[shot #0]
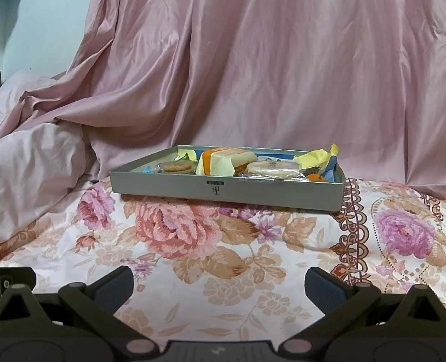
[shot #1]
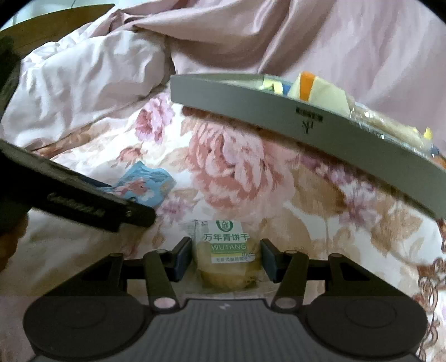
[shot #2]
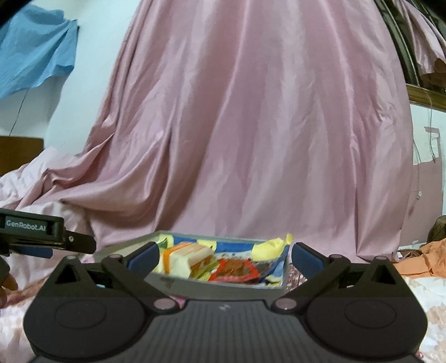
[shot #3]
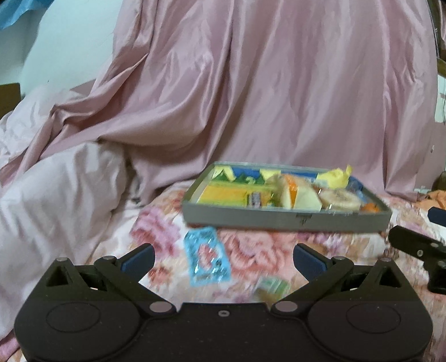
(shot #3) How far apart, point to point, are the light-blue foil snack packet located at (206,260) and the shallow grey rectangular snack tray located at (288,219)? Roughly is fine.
14 centimetres.

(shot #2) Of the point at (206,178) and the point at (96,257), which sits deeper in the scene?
The point at (206,178).

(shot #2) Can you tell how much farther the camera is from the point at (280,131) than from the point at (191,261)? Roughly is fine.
21 centimetres.

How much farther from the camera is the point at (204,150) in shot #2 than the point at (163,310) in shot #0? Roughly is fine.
39 centimetres.

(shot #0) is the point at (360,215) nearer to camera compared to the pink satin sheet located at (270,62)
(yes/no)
Yes.

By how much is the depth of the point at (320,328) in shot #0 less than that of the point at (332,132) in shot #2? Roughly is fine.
46 centimetres.

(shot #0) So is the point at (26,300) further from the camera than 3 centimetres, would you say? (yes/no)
Yes.

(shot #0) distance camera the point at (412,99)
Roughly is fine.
55 centimetres.

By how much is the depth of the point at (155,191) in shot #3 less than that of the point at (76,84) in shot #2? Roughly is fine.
45 centimetres.

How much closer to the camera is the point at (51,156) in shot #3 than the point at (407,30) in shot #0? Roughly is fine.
24 centimetres.

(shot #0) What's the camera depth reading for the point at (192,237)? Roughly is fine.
38 centimetres.

